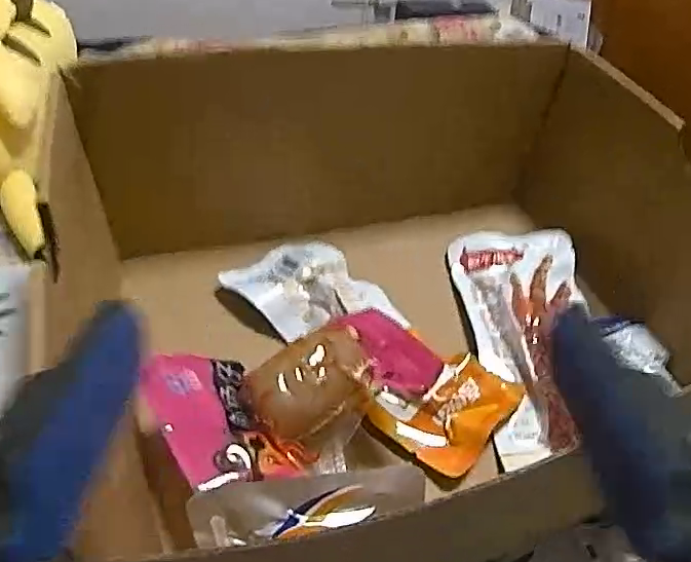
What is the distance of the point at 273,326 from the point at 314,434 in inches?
3.56

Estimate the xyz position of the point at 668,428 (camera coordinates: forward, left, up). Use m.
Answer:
(0.081, -0.046, -0.023)

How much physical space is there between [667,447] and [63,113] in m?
0.267

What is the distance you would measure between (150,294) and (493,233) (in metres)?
0.211

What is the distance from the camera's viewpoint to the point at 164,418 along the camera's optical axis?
239mm

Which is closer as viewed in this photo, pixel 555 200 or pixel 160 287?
pixel 160 287

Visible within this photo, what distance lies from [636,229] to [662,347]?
71 mm

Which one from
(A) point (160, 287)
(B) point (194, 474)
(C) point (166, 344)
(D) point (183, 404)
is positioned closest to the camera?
(B) point (194, 474)

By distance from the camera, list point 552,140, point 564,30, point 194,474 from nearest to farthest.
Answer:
point 194,474
point 552,140
point 564,30

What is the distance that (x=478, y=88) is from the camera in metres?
0.360

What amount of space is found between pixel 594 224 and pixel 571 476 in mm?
235

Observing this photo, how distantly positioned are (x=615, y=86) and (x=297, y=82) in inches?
7.33

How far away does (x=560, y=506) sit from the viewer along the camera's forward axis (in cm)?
20.7

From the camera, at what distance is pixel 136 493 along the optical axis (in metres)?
0.228

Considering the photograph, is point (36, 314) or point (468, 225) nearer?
point (36, 314)

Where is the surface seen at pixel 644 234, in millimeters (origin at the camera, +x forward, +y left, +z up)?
(334, -171, 20)

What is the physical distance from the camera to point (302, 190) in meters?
0.367

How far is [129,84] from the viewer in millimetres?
287

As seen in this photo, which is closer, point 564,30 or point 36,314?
point 36,314

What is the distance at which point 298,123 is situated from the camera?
1.098 ft

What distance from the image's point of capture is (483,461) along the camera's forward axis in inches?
11.40

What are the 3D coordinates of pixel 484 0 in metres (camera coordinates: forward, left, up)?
(2.130, -0.523, 1.023)

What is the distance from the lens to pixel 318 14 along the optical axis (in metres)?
1.995
